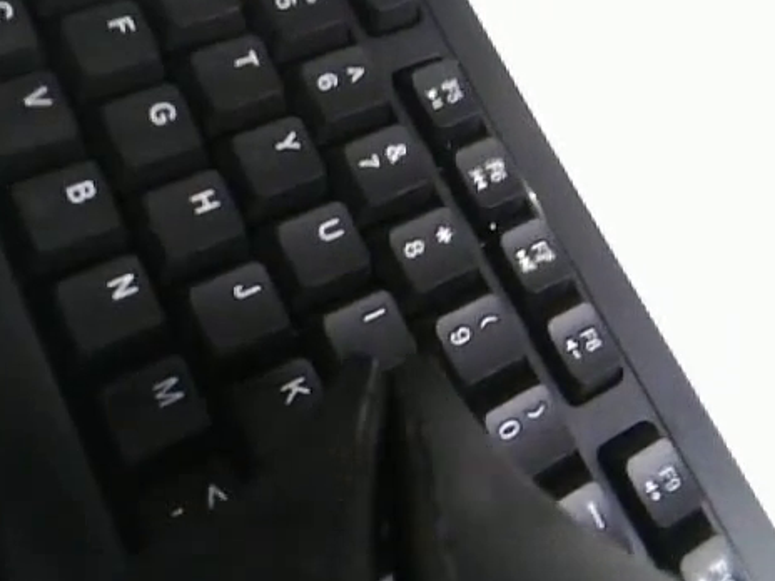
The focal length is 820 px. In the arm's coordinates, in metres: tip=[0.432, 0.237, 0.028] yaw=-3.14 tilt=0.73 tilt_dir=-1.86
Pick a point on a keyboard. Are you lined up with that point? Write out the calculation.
Keyboard: pixel (196, 142)
Going straight down, the gripper lands at: (347, 466)
Gap right in the picture ≈ -0.031 m
Gap up in the picture ≈ 0.057 m
Picture right, in the arm's axes = (cos(yaw), sin(yaw)) = (cos(-3.14), sin(-3.14)) = (-1.000, -0.002)
Picture up, in the arm's axes = (-sin(yaw), cos(yaw)) = (0.002, -1.000)
Move = gap right · picture right + gap up · picture up = -0.031 · (-1.000, -0.002) + 0.057 · (0.002, -1.000) = (0.031, -0.057) m
New position = tip + move = (0.432, 0.237) + (0.031, -0.057) = (0.463, 0.180) m
Length of the move = √(0.031² + (-0.057)²) = 0.065 m
Lined up (within 0.02 m)? 0.065 ≥ 0.02, so no
